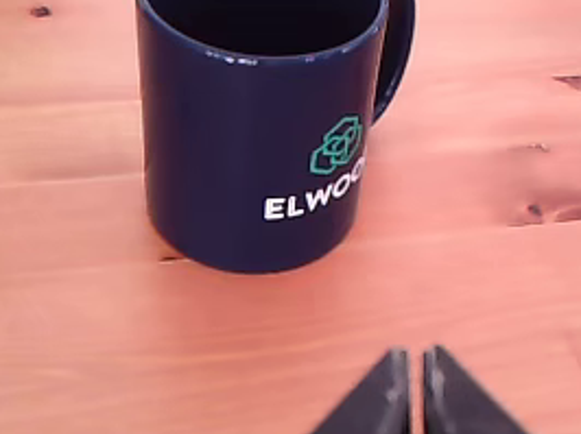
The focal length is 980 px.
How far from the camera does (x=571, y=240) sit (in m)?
0.378

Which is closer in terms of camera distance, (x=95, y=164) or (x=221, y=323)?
(x=221, y=323)

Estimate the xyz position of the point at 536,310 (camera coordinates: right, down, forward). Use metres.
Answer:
(0.089, 0.034, 0.353)

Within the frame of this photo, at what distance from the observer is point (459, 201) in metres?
0.390

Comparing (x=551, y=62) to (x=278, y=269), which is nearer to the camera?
(x=278, y=269)

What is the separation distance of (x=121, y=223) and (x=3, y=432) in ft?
0.301

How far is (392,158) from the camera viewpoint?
406 mm

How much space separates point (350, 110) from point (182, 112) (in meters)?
0.053

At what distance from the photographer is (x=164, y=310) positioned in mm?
343

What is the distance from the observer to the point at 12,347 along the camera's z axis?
33.0cm

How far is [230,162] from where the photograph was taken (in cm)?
31.7

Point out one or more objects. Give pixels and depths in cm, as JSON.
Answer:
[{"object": "coffee cup", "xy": [267, 97], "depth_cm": 29.6}]

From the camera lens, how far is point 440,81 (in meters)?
0.446

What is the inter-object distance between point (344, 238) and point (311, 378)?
64mm

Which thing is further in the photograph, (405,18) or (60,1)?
(60,1)

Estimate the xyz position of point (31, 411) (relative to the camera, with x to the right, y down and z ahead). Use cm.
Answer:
(-7.8, 5.9, 31.4)

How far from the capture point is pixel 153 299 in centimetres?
34.6

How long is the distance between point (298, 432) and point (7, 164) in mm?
161
